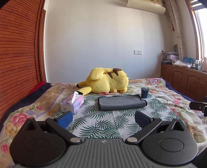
Q: Less than 20 centimeters from the camera: is that where the tissue box at (74,104) is? Write 1 for yes and 0 for no.
A: 0
Q: If I'm looking through this camera, how far away is the yellow plush toy at (107,81)? I need it in centimeters. Tell me briefly.
A: Around 82.7 centimeters.
Q: Give the depth of the dark blue cup at (144,92) relative to the camera. I need it in centimeters. Tell me briefly.
A: Estimated at 65.6 centimeters.
Q: Of the point at (142,45) and the grey towel at (121,103), which has the smaller depth? Answer in a sentence.
A: The grey towel at (121,103) is closer to the camera.
Q: what is distance between the tissue box at (74,104) and the dark blue cup at (144,92)
I need it in centimeters. Tell me briefly.
A: About 48.4 centimeters.
Q: Could you figure out which of the leaf-print cloth at (98,123) and the point at (146,104) is farther away? Tell me briefly.
A: The point at (146,104), I'd say.
